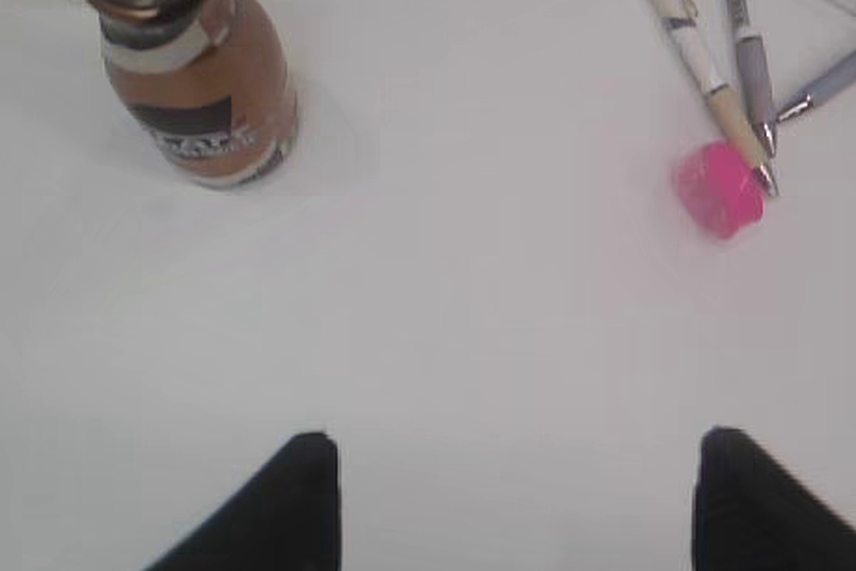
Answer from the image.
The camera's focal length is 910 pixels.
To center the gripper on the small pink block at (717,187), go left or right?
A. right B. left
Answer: A
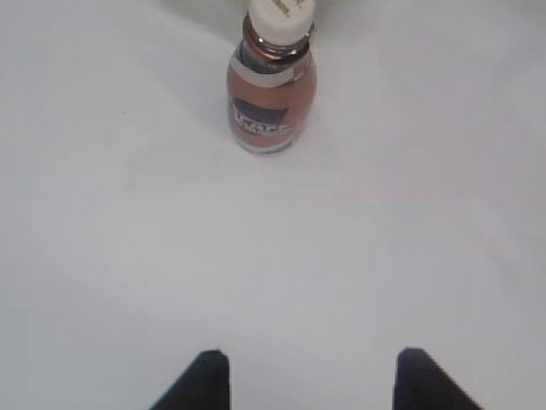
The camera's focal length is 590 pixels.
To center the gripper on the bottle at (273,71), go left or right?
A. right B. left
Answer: B
